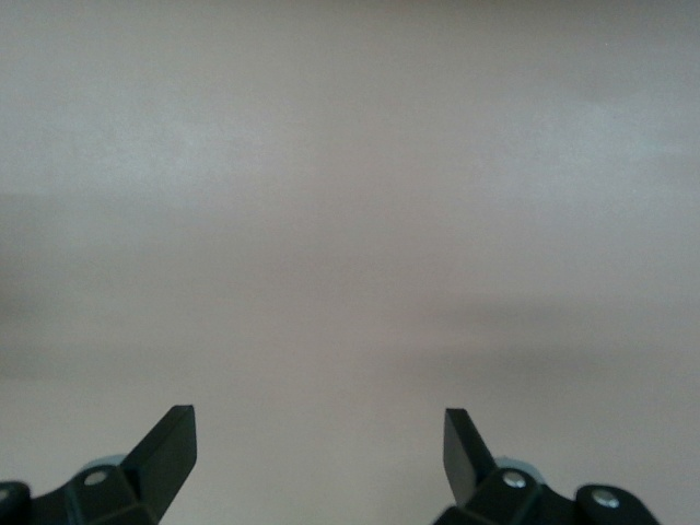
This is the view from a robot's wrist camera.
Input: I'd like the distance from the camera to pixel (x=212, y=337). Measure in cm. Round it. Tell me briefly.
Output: Pixel (x=212, y=337) is at a depth of 57 cm.
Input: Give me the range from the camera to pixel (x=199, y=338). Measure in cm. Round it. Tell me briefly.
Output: The camera sees pixel (x=199, y=338) at a depth of 57 cm.
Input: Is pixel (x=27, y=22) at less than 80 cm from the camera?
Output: yes
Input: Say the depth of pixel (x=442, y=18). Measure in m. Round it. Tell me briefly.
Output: Seen from the camera, pixel (x=442, y=18) lies at a depth of 0.53 m.
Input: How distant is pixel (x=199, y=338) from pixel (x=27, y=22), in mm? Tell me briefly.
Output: Going straight from pixel (x=27, y=22) to pixel (x=199, y=338) covers 446 mm.
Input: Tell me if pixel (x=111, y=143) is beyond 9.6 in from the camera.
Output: yes
